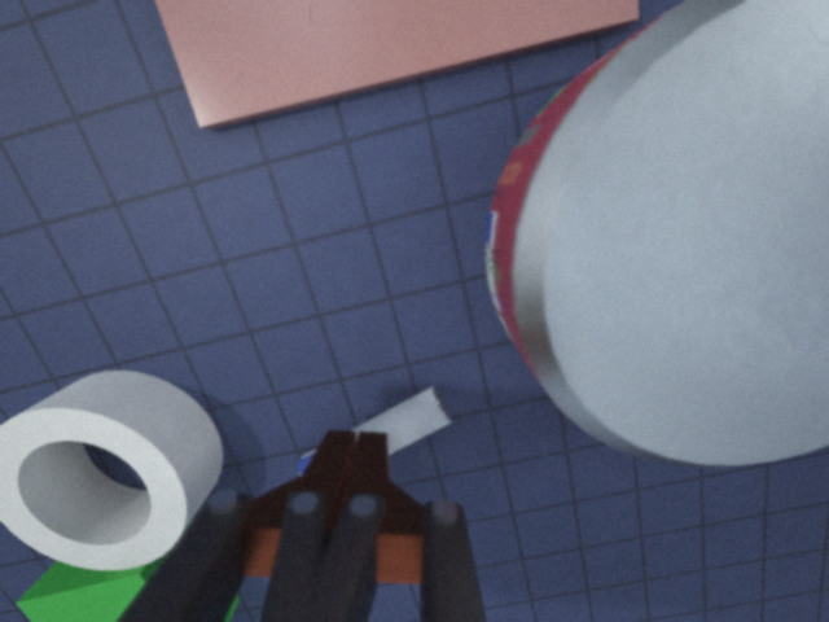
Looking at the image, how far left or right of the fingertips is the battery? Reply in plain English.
The side-to-side move that centers the gripper on the battery is 1.2 cm right.

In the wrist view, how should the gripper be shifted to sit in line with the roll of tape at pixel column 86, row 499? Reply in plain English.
The end effector points straight at the roll of tape after shifting 7.8 cm left and 1.9 cm down.

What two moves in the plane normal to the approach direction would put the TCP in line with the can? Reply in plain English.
Depth aside, aligning with the can needs a move of 5.7 cm right and 5.7 cm up.

